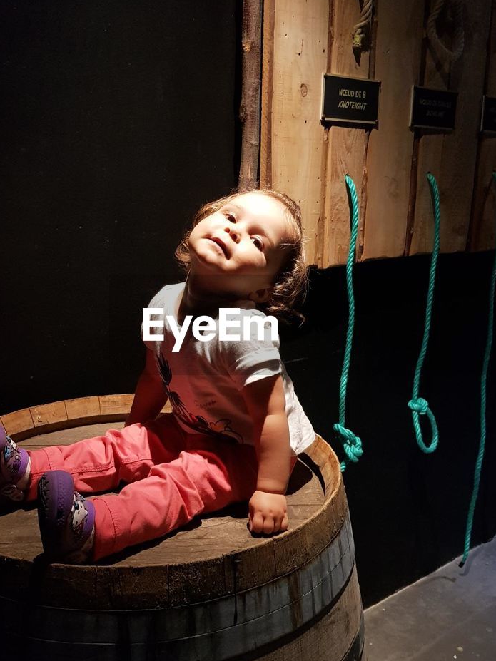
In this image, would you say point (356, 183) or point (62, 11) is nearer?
point (62, 11)

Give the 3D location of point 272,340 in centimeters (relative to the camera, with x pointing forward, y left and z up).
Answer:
(118, -5, -2)

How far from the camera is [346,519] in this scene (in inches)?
43.8

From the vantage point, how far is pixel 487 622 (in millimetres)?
2303

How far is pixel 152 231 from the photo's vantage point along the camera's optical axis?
1.55 meters

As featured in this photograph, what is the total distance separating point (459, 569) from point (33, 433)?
6.64ft

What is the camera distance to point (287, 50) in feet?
5.11

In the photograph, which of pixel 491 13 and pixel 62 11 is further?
pixel 491 13

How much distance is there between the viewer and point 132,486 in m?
1.05

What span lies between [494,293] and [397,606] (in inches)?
49.0

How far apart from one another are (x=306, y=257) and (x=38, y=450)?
2.91 ft

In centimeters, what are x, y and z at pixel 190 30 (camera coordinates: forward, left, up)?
(152, 14, 74)

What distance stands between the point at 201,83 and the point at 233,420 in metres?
0.88

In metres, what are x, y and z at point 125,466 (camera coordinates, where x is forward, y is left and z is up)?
(1.19, 0.24, -0.26)

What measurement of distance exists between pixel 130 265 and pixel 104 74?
447 mm

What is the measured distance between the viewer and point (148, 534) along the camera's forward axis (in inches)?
39.6

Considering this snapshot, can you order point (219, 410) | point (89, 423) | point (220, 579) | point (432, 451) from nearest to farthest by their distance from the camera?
point (220, 579) → point (219, 410) → point (89, 423) → point (432, 451)

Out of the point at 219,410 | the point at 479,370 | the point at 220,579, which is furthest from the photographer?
the point at 479,370

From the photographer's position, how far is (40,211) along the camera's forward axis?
1.37m

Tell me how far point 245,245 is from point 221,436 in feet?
1.24

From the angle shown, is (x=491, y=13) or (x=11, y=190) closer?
(x=11, y=190)

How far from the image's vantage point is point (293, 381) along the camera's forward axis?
6.37 ft

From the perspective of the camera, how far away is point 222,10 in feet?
5.12
